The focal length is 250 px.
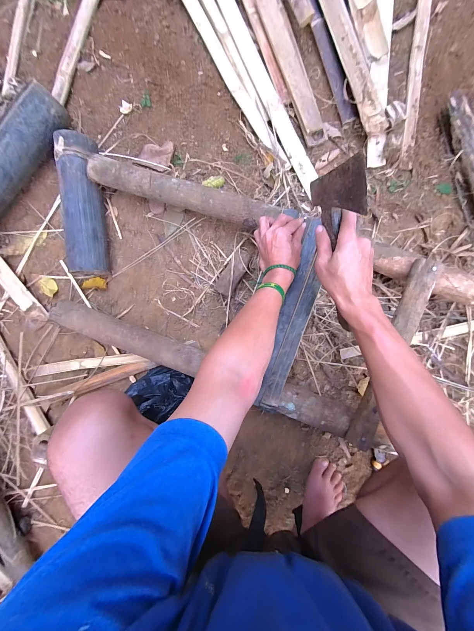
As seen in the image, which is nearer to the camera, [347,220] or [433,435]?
[433,435]

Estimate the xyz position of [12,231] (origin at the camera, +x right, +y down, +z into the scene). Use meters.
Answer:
(-0.595, -0.222, 0.650)

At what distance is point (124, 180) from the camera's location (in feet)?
1.786

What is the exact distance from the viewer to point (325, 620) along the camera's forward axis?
0.689ft

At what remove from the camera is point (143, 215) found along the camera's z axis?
24.78 inches

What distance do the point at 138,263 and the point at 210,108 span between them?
0.434m

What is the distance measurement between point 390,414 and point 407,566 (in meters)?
0.206

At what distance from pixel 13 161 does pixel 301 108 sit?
0.676 m

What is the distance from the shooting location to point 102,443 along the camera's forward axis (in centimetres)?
29.2

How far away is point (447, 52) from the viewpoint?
592 millimetres

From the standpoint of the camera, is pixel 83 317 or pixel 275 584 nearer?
pixel 275 584

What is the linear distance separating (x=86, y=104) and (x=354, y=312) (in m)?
0.816

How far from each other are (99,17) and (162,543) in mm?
1036

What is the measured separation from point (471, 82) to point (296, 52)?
426 mm

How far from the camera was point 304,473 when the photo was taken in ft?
2.087

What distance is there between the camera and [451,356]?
60.8cm

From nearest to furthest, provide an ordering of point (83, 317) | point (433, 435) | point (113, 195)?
point (433, 435) → point (83, 317) → point (113, 195)

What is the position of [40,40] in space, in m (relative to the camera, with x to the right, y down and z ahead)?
(-0.491, -0.686, 0.612)

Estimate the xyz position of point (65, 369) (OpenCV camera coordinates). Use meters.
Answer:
(-0.454, 0.143, 0.648)

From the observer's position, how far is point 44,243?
64.7 cm

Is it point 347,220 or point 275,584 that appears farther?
point 347,220

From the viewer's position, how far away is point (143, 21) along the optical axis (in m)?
0.609

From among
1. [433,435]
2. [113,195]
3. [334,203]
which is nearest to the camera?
[433,435]
